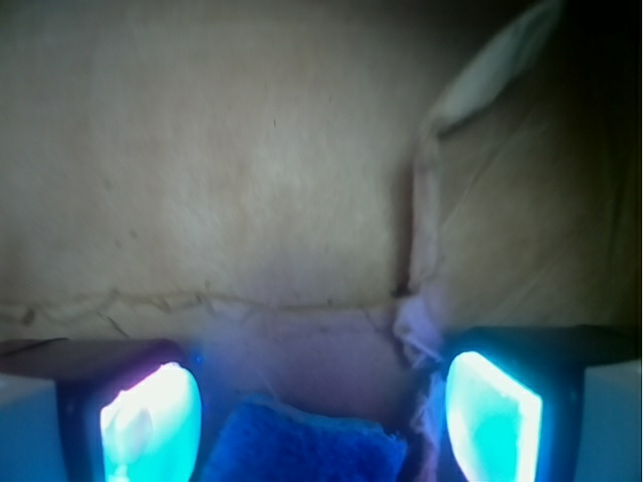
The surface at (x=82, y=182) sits 6.8cm from the camera.
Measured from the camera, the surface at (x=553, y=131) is 6.9cm away.
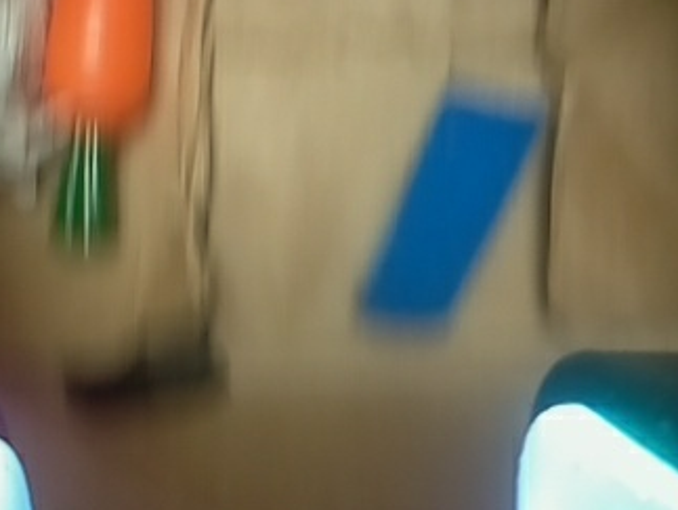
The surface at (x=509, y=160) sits 20.2cm from the camera.
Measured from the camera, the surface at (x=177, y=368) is 21.2cm away.
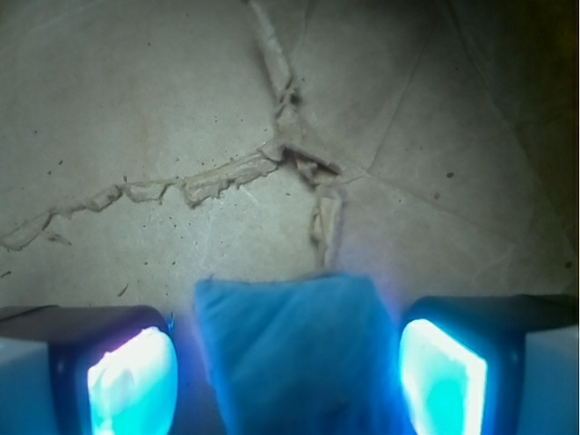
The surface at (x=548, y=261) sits 6.2cm from the camera.
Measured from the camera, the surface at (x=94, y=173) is 7.0cm away.
